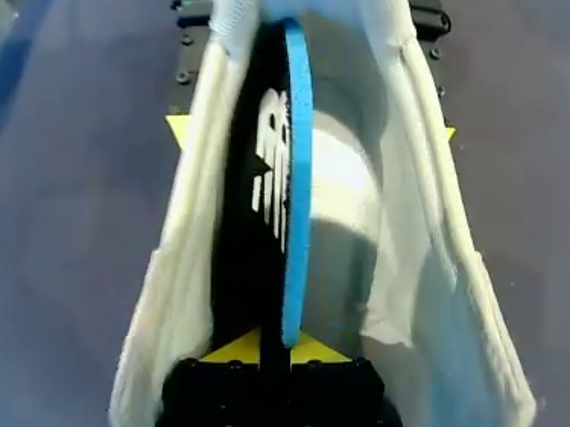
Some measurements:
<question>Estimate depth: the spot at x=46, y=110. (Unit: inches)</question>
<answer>7.3</answer>
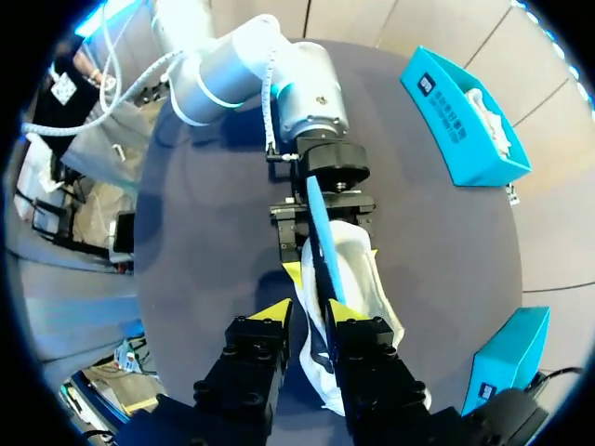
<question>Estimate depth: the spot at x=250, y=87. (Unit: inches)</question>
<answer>7.2</answer>
